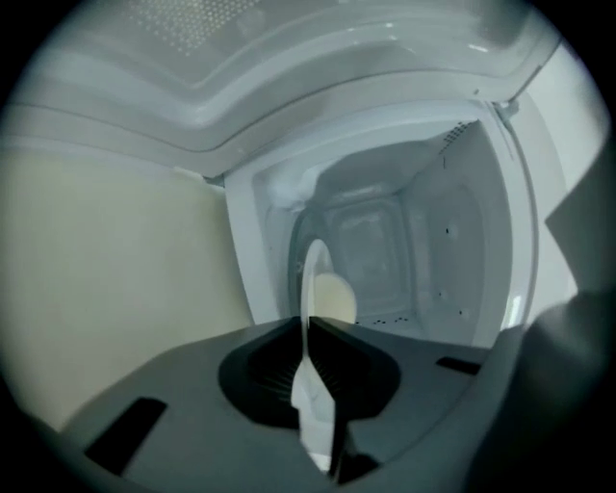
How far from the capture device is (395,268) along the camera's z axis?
28.7cm

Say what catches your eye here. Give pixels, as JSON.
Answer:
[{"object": "microwave", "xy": [424, 221]}]

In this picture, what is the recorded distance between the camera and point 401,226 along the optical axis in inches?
10.80

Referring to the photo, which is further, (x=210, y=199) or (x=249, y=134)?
(x=210, y=199)

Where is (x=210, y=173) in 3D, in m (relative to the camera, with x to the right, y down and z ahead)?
(-0.074, -0.054, 0.091)

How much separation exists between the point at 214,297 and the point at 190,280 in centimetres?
2.7

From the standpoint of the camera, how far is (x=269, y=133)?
7.2 centimetres

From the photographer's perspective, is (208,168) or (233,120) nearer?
(233,120)

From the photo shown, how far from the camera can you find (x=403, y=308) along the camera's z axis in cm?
28.7

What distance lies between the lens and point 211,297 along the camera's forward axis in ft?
0.354

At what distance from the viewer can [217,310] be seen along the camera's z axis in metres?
0.111

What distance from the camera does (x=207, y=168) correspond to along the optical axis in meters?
0.086

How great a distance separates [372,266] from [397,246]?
6.8 cm

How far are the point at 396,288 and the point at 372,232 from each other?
0.455 feet

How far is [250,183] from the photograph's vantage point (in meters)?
0.107

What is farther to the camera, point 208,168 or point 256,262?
point 256,262

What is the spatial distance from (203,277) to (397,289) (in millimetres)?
352

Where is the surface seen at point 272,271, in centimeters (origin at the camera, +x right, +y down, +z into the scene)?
(-3.0, 2.2, 12.0)
